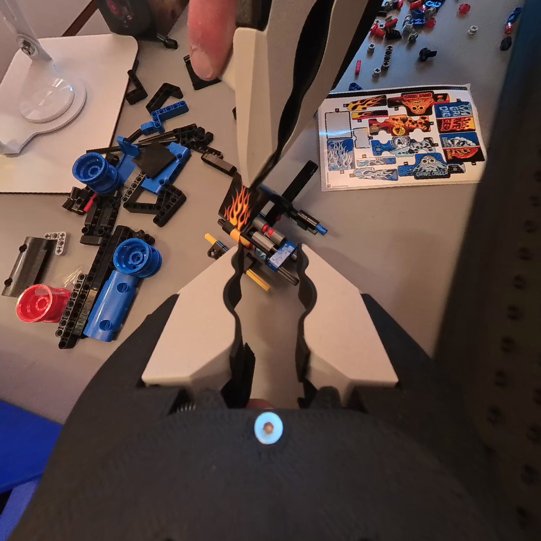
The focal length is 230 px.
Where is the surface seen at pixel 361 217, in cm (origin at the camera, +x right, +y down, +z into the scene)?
(8.0, -4.7, 20.0)

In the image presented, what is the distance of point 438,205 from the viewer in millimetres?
196

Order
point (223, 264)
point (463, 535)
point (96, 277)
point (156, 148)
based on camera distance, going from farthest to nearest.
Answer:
point (156, 148), point (96, 277), point (223, 264), point (463, 535)

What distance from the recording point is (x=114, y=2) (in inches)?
9.96

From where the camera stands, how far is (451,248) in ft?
0.609

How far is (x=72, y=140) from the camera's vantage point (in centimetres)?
24.7

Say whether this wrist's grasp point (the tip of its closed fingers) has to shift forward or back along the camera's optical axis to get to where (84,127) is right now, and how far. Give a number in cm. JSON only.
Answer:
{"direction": "forward", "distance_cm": 9.9}

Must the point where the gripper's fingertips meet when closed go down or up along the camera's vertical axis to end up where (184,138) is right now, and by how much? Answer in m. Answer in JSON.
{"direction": "up", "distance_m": 0.118}

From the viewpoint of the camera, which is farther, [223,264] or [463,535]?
[223,264]

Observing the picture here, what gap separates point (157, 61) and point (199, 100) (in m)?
0.088

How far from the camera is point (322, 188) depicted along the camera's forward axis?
0.211 meters

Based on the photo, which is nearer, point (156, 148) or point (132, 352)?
point (132, 352)

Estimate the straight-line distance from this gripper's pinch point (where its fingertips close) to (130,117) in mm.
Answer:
244

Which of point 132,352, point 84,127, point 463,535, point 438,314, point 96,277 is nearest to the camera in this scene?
point 463,535

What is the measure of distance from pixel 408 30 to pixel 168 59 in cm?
27.2

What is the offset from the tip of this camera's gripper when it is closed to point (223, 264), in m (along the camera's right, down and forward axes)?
(-0.023, 0.013, -0.041)

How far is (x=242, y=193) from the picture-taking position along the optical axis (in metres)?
0.145

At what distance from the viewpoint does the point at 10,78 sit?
281 mm

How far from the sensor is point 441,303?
0.176 meters

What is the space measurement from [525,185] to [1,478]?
37.1 cm

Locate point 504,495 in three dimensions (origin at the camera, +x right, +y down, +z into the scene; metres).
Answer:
(0.131, 0.126, 0.127)

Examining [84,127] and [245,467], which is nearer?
[245,467]

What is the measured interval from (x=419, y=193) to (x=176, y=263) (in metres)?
0.224

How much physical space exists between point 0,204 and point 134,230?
6.24 inches

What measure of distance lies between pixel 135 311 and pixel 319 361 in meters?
0.184

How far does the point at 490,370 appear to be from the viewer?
5.66 inches

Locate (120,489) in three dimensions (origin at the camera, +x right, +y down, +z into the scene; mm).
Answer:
(-27, 40, 41)
